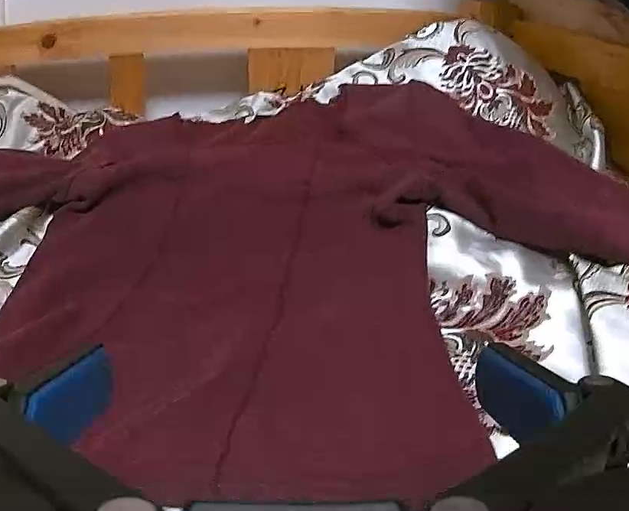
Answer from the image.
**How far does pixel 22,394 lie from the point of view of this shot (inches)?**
3.6in

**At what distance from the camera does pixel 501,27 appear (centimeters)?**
73.1cm

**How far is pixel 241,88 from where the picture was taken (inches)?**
29.9in

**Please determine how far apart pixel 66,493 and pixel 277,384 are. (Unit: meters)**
0.304m

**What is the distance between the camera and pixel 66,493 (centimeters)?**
5.9cm

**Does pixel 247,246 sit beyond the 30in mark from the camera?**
no

